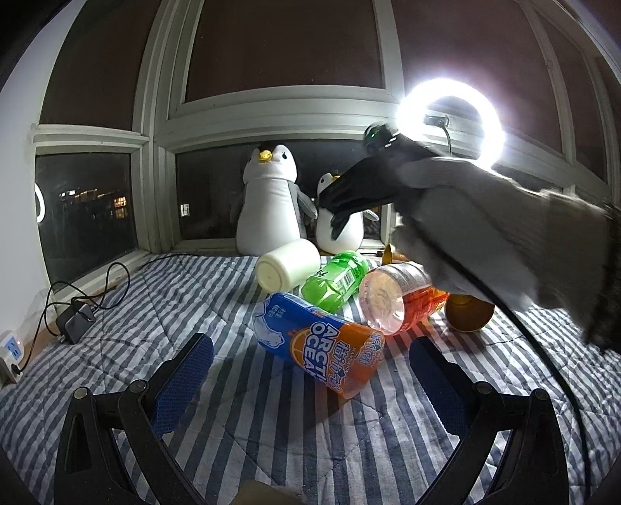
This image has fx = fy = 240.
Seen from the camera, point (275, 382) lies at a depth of 8.5 inches.
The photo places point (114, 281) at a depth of 17.1 inches.
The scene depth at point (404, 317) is 9.8 inches.
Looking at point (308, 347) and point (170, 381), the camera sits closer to point (170, 381).
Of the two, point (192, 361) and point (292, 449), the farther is point (292, 449).
